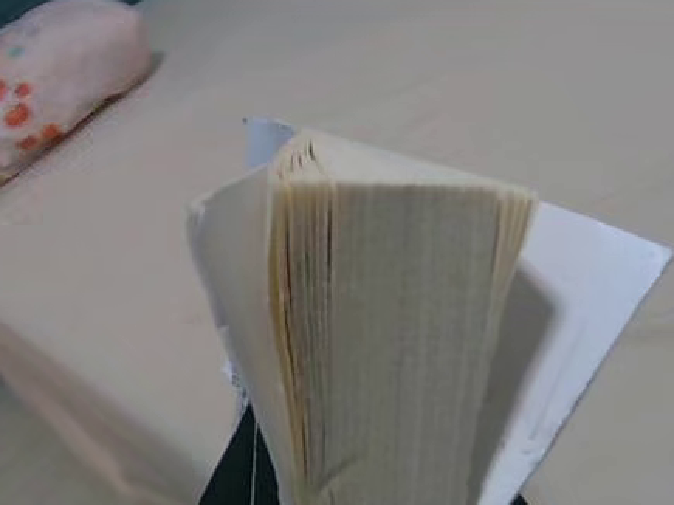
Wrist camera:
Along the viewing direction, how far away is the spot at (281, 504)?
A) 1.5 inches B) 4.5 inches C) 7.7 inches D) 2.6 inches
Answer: D
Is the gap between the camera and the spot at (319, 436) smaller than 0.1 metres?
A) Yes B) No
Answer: A
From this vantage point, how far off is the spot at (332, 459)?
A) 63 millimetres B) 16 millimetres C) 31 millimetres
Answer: A
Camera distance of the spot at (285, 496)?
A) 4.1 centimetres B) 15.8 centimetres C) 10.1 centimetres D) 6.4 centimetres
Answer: D
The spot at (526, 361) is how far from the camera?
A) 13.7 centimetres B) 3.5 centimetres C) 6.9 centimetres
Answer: C
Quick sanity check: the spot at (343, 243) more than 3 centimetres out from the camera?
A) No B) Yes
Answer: B
